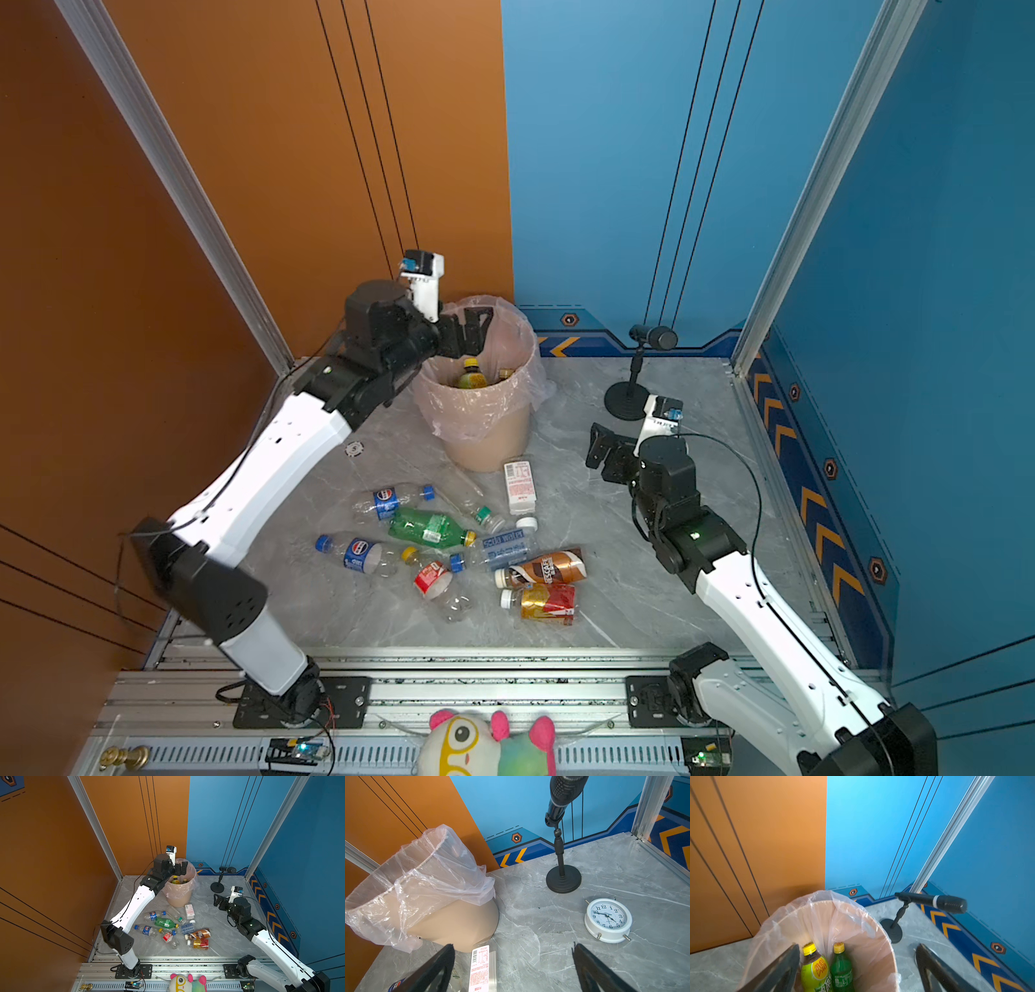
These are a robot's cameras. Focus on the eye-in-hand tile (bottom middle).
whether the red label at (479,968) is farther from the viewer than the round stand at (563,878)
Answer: no
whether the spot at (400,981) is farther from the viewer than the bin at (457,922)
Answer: yes
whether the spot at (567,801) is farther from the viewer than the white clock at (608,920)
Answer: no
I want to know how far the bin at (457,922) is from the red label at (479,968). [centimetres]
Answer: 12.3 cm
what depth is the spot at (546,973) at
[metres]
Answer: 0.281 m
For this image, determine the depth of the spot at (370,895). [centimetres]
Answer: 27.2 cm
